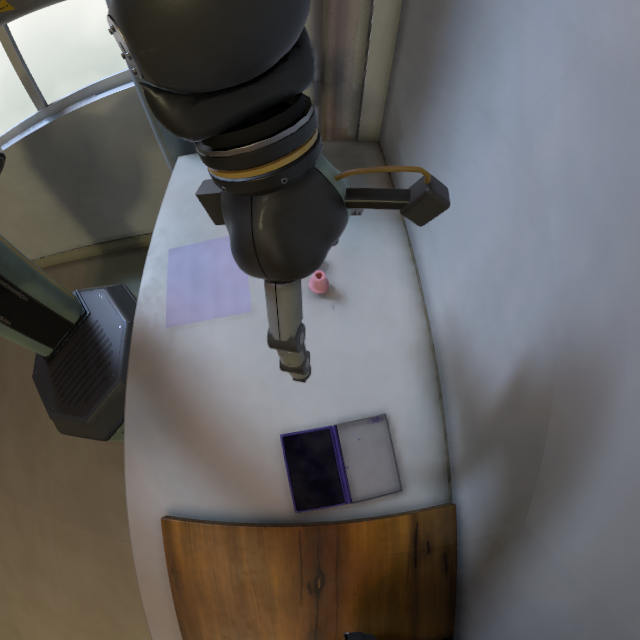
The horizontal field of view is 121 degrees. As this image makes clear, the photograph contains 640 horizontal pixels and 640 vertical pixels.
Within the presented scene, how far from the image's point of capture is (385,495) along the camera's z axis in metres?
0.360

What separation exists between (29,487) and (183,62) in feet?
5.386

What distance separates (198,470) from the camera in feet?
1.230

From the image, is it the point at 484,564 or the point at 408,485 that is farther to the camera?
the point at 408,485

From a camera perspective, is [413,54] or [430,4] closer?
[430,4]

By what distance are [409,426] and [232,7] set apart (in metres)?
0.456

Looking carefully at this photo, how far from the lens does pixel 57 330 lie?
2.274 feet

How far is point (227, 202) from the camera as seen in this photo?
145mm

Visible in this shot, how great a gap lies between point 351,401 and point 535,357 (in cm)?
26.2

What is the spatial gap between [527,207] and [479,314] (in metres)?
0.138

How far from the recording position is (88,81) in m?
0.498

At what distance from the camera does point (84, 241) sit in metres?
1.065

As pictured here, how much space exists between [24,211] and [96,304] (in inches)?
26.59

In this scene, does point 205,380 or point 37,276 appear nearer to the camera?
point 205,380

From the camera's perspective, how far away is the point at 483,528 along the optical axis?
265mm

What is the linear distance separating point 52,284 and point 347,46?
3.149 ft

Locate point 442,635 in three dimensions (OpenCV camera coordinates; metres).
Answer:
(0.188, 0.485, 0.252)

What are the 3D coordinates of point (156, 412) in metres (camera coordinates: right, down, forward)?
(-0.252, 0.142, 0.404)

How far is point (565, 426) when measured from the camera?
0.170 m

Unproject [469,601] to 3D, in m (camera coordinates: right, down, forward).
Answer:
(0.205, 0.385, 0.248)

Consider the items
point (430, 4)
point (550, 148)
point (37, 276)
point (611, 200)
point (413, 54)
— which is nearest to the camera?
point (611, 200)

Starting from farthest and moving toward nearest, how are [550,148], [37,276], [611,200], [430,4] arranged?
[37,276]
[430,4]
[550,148]
[611,200]

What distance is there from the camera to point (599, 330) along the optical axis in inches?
5.56
